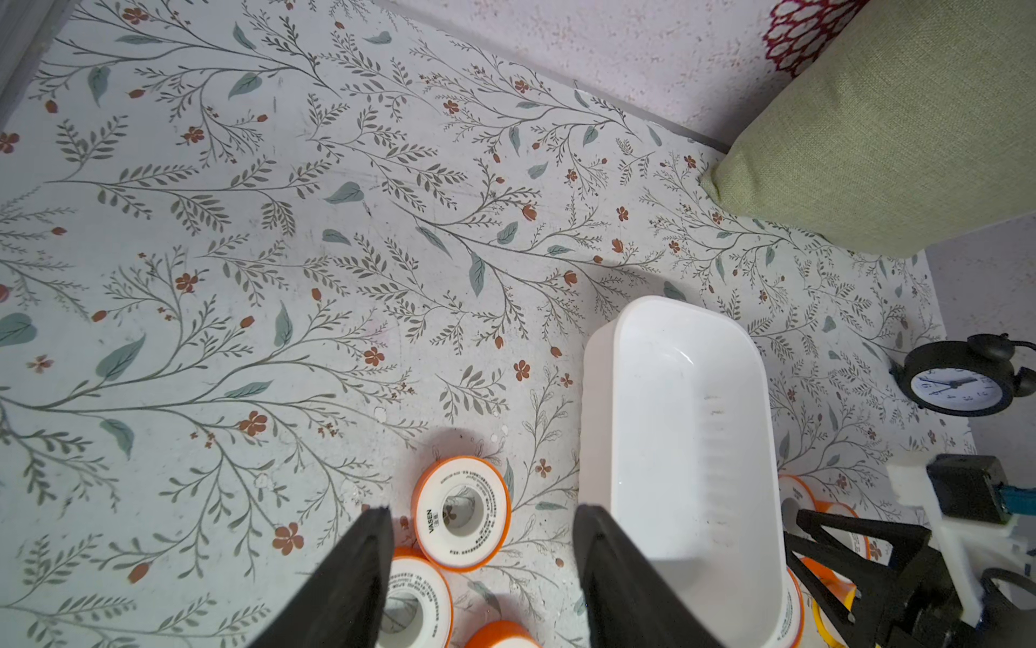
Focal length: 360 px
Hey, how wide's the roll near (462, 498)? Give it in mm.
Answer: 71
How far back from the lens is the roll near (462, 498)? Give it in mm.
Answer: 281
